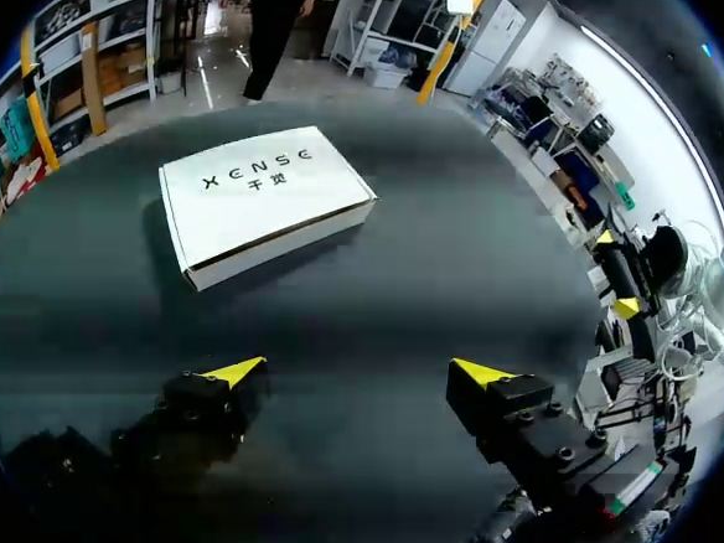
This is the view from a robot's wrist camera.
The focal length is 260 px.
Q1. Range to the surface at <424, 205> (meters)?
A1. 0.348 m

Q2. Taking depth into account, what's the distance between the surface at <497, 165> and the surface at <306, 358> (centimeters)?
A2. 57.8 cm

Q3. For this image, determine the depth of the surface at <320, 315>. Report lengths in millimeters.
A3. 230 mm

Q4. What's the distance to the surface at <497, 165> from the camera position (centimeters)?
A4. 52.0 cm

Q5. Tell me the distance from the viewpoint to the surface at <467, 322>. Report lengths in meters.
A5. 0.277 m

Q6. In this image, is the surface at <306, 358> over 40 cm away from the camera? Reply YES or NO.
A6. NO

